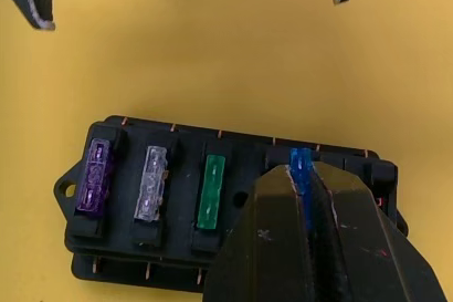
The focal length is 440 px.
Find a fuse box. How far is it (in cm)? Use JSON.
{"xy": [129, 235], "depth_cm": 12.5}
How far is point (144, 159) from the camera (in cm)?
13.1
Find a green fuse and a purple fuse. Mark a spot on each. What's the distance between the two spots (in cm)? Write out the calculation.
Green fuse: at (208, 191), depth ≈ 12.7 cm
Purple fuse: at (94, 179), depth ≈ 12.4 cm
Difference in the image plane ≈ 3.2 cm
Depth difference = 12.7 - 12.4 = 0.3 cm
Distance = √(difference in the image plane² + depth difference²) = √(3.2² + 0.3²) = 3.2 cm
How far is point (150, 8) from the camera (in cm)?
17.2
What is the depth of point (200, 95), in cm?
16.4
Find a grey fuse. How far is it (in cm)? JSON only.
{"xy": [150, 184], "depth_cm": 12.6}
